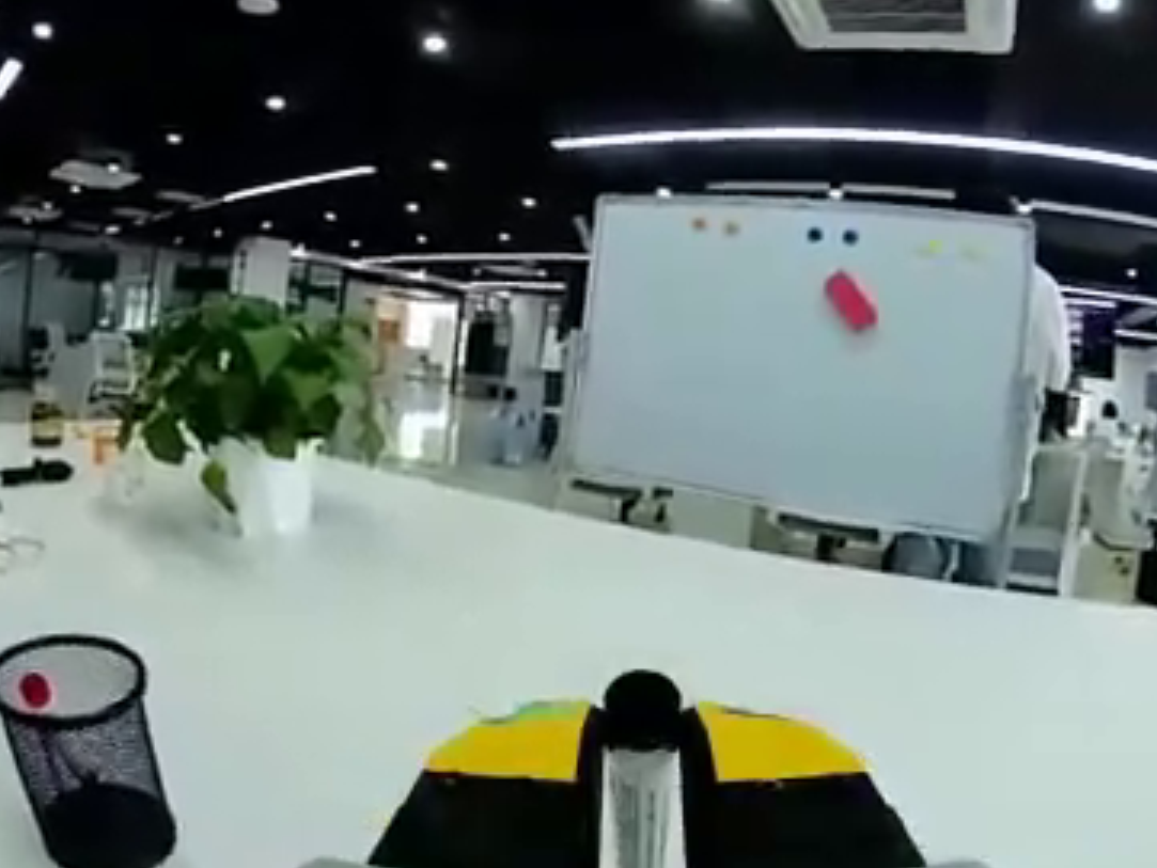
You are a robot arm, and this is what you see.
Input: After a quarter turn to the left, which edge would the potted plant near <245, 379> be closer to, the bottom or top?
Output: Bottom
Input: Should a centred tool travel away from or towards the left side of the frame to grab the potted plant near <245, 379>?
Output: Towards
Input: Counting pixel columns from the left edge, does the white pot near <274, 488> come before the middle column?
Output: Yes
